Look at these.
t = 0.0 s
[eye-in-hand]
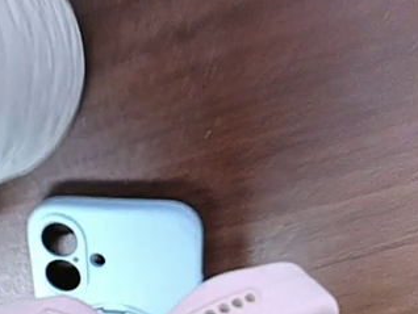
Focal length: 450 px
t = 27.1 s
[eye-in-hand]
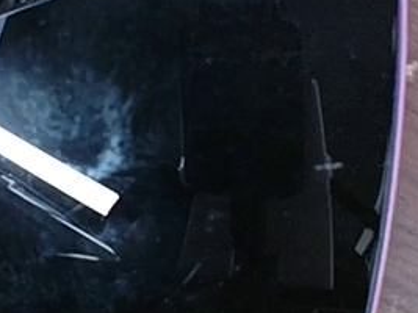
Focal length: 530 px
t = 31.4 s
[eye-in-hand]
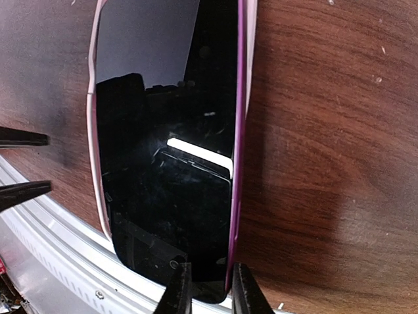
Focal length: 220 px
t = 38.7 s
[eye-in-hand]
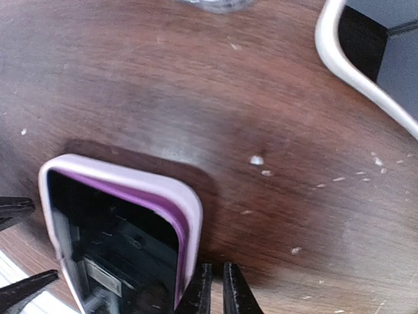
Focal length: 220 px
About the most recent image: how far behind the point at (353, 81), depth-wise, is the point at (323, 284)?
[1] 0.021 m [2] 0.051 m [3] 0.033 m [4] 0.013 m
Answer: 3
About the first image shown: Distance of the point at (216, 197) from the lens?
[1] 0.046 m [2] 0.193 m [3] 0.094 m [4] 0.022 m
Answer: 2
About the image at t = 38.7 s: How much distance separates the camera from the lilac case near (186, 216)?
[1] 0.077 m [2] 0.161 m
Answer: 1
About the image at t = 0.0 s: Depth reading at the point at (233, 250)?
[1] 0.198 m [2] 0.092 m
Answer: 1
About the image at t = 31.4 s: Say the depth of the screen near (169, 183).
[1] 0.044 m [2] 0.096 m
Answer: 2
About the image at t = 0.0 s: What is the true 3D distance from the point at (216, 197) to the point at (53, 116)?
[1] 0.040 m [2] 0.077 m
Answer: 2
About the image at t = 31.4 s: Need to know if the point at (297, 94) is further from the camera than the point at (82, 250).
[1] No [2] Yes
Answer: 1
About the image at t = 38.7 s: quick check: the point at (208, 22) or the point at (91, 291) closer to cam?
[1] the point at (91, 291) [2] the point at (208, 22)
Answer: 2
